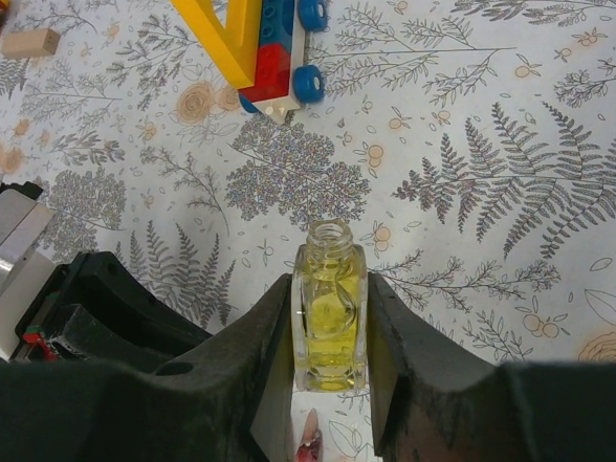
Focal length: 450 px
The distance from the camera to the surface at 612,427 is 2.9 centimeters.
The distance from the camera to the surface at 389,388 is 7.7 centimeters.
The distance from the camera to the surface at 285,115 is 34.9 centimeters.
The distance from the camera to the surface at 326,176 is 32.9 centimeters.
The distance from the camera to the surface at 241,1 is 31.3 centimeters.
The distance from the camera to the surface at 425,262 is 28.4 centimeters.
